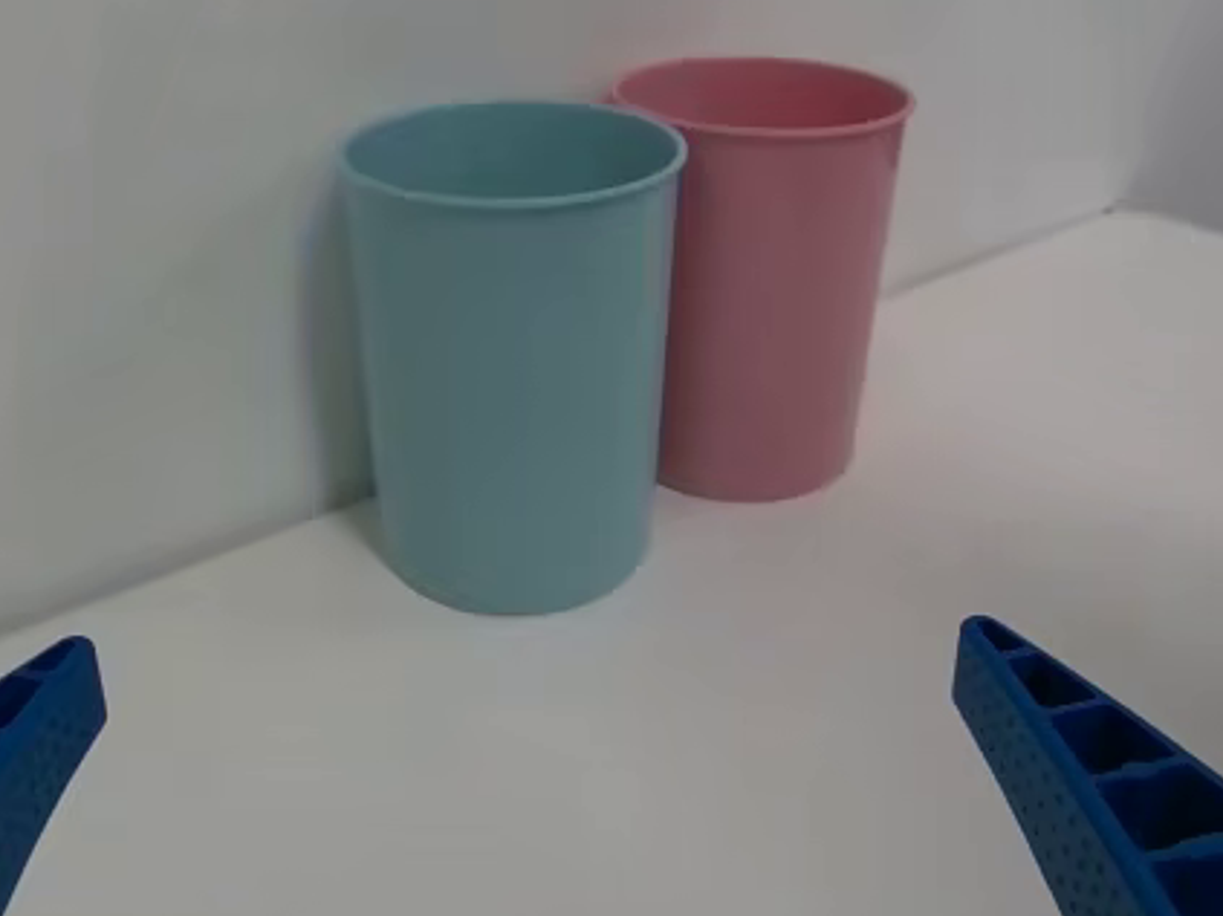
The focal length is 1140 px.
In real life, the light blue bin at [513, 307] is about 26.7 cm long.
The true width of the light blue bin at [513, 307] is 14.5 cm.
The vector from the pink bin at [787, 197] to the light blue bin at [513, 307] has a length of 17.0 cm.
